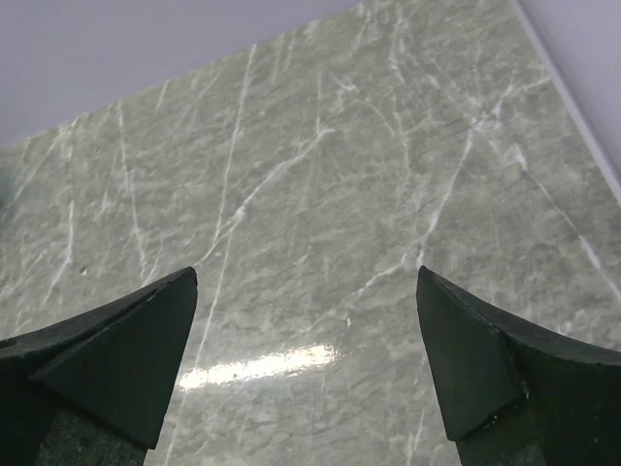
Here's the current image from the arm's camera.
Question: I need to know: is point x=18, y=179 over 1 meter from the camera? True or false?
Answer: false

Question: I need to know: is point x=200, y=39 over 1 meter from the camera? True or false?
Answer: false

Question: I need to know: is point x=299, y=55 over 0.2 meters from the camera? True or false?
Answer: true

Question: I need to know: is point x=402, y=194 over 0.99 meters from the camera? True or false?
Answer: false

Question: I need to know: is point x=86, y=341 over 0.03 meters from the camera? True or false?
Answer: true

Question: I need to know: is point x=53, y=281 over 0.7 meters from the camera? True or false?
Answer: false

